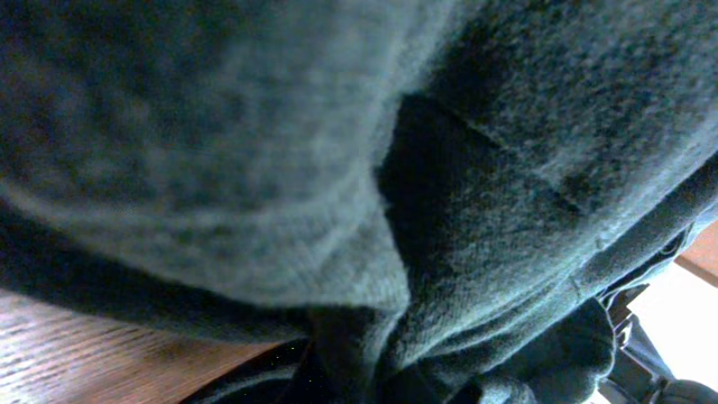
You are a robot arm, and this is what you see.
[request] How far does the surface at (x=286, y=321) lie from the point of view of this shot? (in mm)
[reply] approx. 79 mm
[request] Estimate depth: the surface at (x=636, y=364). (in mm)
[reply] approx. 446 mm
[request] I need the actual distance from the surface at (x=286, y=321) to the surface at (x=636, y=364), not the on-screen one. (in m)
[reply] approx. 0.541 m
